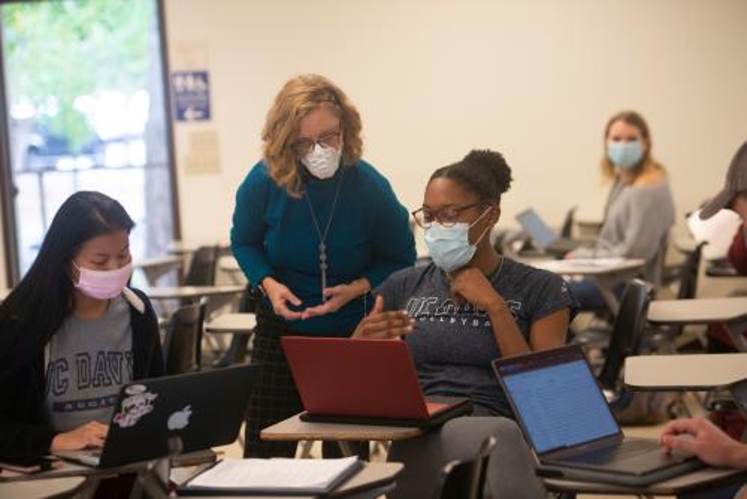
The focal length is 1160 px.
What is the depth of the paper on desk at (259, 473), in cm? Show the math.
Endpoints: (193, 478), (352, 475)
Actual size ≈ 30.3 cm
Apparent size = √((352 − 193)² + (478 − 475)²) = 159 px
Distance from the camera = focal length × actual size ÷ apparent size = 1160 × 30.3 ÷ 159 = 221.1 cm
